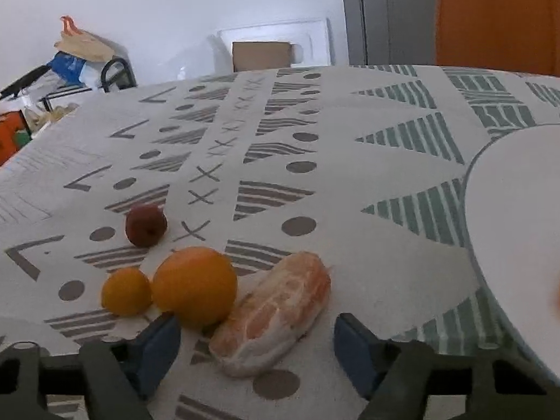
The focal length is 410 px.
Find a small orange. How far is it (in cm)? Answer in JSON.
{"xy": [127, 290], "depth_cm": 18.7}
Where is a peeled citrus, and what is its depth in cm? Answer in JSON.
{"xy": [272, 314], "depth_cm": 15.7}
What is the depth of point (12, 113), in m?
1.945
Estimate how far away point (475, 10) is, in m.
0.485
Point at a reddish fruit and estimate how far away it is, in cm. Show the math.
Pixel: (146, 225)
Endpoints: (146, 204), (146, 248)
Apparent span = 248 - 204 = 44 px
Actual span ≈ 2.6 cm
Depth = focal length · actual span / apparent span = 410 · 2.6 / 44 = 24.2 cm
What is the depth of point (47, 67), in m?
1.750
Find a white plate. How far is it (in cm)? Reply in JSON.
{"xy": [537, 192], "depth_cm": 18.0}
